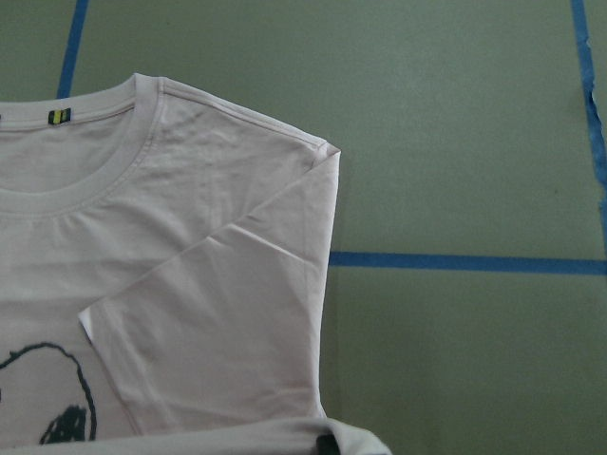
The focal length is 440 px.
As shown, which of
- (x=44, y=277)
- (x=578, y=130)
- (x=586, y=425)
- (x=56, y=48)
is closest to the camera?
(x=586, y=425)

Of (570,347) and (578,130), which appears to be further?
(578,130)

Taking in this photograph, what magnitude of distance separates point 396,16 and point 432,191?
15.0cm

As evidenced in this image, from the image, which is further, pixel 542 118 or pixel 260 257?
pixel 542 118

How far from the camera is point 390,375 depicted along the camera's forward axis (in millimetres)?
276

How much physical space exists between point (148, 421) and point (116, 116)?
0.217 meters

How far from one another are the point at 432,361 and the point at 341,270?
0.266 ft

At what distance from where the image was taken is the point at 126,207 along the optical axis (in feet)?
1.014

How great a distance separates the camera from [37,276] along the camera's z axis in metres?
0.297

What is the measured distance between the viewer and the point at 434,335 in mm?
282

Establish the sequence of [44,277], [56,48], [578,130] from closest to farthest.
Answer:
1. [44,277]
2. [578,130]
3. [56,48]

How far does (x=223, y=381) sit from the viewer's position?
276mm

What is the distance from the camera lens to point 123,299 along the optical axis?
0.951ft

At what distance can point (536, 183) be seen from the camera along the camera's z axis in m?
0.307

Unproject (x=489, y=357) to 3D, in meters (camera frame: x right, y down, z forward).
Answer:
(0.118, 0.082, 0.277)

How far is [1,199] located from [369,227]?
0.262 m

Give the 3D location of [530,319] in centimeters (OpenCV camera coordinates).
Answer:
(14.6, 5.9, 28.2)

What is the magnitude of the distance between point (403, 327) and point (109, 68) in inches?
11.52

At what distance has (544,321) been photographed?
0.924 feet

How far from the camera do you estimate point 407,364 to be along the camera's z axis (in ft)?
0.911

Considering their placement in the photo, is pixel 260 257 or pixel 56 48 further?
pixel 56 48

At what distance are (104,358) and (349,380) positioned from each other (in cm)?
15.6

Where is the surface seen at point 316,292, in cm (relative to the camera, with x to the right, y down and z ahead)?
(0.9, 4.2, 28.6)
